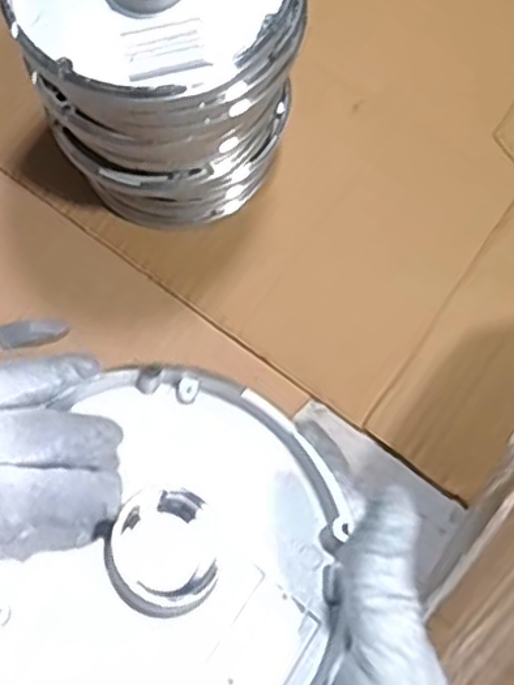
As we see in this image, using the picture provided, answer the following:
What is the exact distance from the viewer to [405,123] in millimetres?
552

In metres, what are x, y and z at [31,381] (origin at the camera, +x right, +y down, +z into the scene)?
(-0.088, 0.015, 0.304)

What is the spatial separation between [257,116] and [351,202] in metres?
0.138

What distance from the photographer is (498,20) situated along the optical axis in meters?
0.569

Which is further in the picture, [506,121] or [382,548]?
[506,121]

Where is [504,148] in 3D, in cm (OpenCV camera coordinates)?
(17.1, -13.8, 55.6)

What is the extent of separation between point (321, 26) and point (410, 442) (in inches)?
11.45

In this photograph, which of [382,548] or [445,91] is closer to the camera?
[382,548]

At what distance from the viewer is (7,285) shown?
513 mm

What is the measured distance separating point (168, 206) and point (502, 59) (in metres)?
0.272

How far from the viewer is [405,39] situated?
0.557m

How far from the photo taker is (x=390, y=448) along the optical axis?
527 millimetres

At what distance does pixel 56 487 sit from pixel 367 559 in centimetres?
10.8

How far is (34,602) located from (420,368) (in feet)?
0.920

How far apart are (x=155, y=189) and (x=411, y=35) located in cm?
24.0

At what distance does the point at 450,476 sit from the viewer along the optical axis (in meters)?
0.526

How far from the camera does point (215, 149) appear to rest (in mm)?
423

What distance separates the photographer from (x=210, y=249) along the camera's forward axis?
526 millimetres

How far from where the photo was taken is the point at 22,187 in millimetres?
522

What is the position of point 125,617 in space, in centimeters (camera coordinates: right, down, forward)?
(-8.0, 15.8, 49.5)
